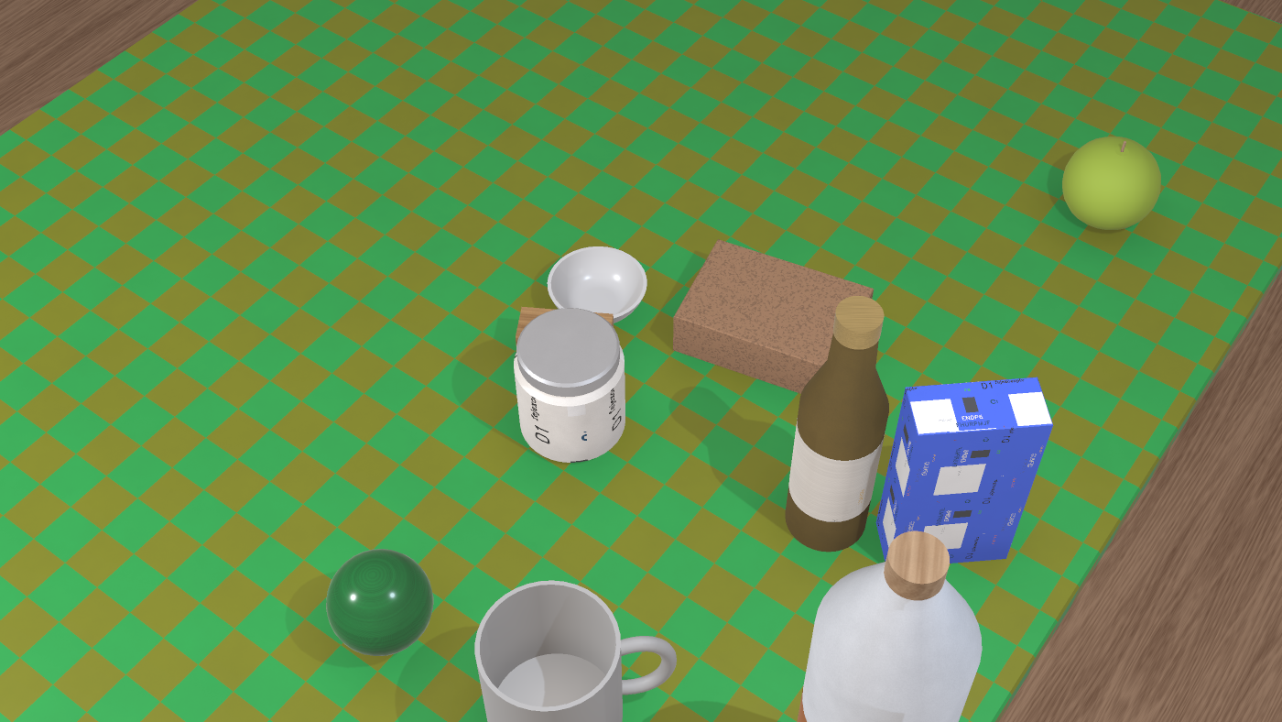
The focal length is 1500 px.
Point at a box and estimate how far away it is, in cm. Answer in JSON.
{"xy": [761, 315], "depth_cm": 118.2}
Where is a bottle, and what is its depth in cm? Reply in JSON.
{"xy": [893, 641], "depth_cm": 75.0}
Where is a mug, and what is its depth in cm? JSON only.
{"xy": [559, 657], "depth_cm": 103.8}
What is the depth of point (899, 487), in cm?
102.3
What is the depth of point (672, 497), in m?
1.126
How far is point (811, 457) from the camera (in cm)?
101.8
